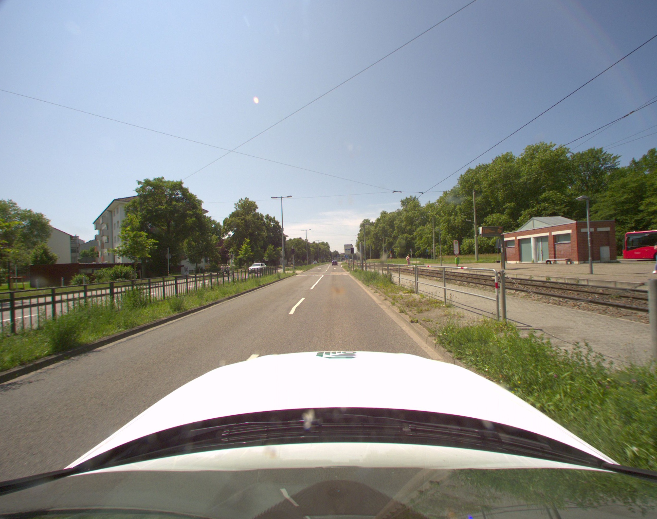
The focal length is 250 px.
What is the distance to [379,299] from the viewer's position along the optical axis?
8.86 metres

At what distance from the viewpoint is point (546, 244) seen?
2223cm

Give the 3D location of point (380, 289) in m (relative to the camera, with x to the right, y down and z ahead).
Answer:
(1.93, 1.28, 10.07)

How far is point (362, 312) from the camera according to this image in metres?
7.05

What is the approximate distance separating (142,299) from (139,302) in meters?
0.70

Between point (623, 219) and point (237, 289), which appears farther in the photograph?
point (623, 219)

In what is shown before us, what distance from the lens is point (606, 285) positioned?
31.7 feet

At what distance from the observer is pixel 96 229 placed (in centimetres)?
5896

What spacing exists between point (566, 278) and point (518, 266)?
11.0m

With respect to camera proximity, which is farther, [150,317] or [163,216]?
[163,216]

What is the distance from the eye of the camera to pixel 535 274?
43.1 ft

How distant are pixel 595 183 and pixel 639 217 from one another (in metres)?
55.1

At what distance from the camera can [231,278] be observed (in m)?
15.5

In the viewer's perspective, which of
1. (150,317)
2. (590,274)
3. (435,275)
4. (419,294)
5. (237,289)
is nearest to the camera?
(150,317)

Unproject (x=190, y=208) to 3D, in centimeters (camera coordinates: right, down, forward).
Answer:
(-1957, -665, 3366)

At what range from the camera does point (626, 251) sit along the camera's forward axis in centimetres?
2539

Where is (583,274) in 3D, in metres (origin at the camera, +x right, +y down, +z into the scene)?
(12.57, 0.80, 12.32)

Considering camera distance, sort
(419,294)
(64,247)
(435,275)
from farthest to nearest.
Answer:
(64,247) > (435,275) > (419,294)

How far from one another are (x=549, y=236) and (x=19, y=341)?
98.8 feet

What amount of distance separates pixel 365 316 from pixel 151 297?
692cm

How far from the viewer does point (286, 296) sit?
10.5 m

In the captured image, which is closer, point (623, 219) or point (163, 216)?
point (163, 216)

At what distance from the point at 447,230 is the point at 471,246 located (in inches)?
348
